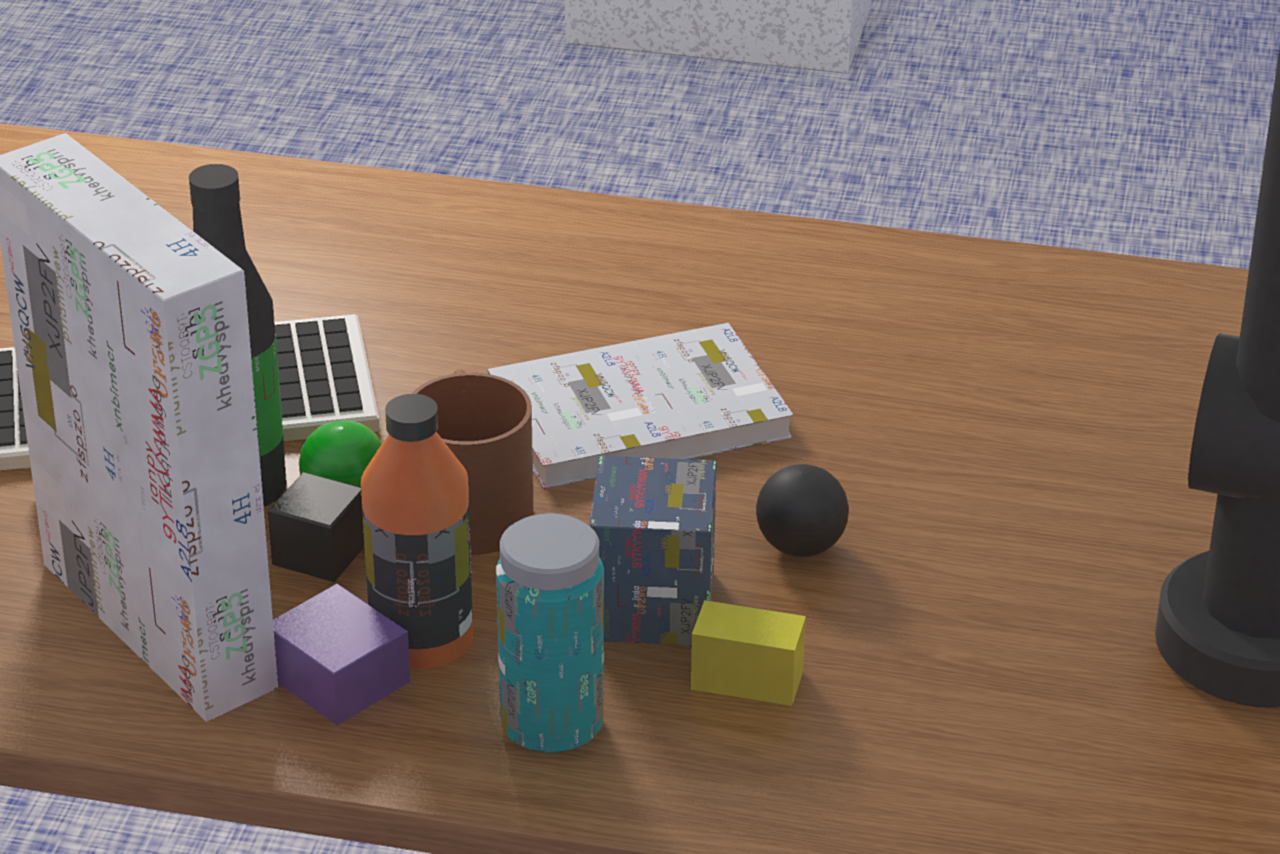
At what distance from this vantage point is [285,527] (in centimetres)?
182.1

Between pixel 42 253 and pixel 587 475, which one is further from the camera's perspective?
pixel 587 475

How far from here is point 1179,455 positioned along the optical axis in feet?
6.396

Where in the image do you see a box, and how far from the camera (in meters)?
[340,654], 1.711 meters

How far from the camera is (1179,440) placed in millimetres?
1964

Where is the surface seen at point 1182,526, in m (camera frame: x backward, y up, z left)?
(-1.885, -0.064, -0.347)

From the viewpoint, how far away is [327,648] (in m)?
1.715

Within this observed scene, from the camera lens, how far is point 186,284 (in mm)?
1568

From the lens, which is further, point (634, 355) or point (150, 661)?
point (634, 355)

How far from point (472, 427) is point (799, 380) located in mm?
254

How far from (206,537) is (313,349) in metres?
0.383

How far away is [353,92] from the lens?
422.5 centimetres

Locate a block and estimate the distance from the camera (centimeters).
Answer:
(747, 652), 172.3 centimeters

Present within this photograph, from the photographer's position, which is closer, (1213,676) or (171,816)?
(1213,676)

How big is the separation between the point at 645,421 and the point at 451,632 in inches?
10.02

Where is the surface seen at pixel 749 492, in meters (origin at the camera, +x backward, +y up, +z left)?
(-1.912, -0.043, -0.071)

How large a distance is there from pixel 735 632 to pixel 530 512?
0.203m

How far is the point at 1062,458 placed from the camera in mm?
1946

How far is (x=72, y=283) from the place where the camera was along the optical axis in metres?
1.645
